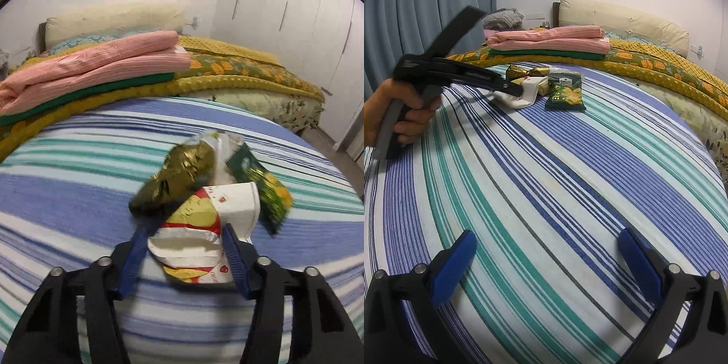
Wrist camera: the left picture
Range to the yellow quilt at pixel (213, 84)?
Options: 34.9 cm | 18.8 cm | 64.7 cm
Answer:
34.9 cm
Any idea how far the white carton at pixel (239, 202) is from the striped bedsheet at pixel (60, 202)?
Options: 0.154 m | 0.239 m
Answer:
0.154 m
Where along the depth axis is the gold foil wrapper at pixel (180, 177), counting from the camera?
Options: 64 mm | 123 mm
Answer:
123 mm
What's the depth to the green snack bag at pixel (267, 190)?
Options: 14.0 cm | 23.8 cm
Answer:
14.0 cm
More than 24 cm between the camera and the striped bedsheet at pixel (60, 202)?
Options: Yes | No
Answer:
No
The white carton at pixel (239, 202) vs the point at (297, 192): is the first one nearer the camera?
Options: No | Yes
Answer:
Yes
